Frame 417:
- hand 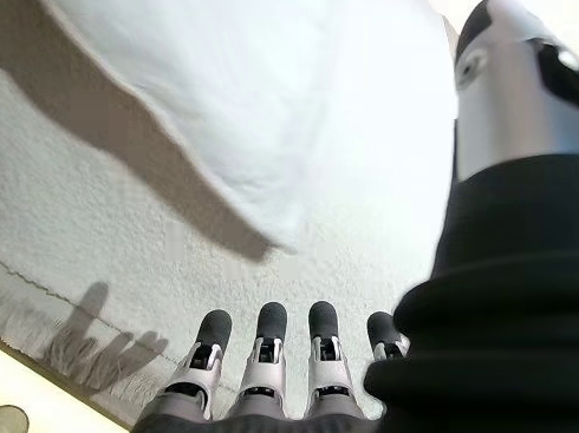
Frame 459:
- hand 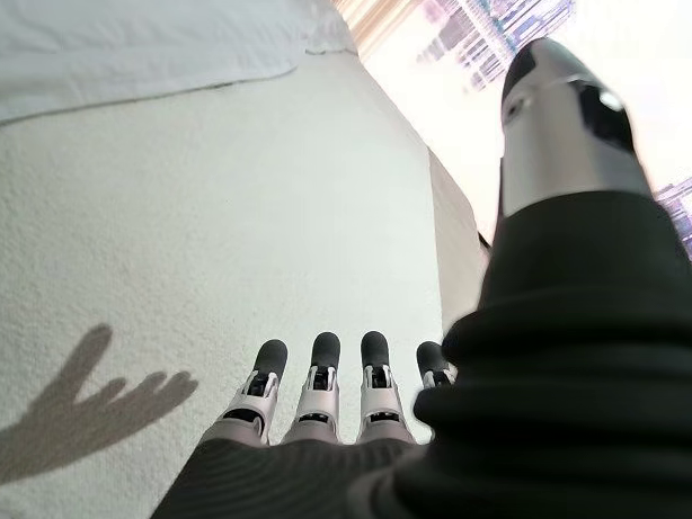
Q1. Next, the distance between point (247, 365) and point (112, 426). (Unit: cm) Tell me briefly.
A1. Best guess: 11.0 cm.

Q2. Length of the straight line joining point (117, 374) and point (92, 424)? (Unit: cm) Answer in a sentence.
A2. My estimate is 4.0 cm.

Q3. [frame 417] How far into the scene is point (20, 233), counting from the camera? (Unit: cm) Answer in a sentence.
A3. That's 30.2 cm.

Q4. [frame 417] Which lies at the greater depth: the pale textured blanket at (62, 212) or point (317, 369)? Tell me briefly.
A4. Farther: the pale textured blanket at (62, 212)

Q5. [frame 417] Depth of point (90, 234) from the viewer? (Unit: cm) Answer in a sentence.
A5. It's roughly 31.8 cm from the lens.

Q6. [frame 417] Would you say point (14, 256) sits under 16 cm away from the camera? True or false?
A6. false

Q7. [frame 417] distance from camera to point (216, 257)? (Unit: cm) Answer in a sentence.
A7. The camera is 34.9 cm from point (216, 257).

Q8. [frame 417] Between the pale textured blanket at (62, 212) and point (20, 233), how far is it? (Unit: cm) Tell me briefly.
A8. ~3.4 cm

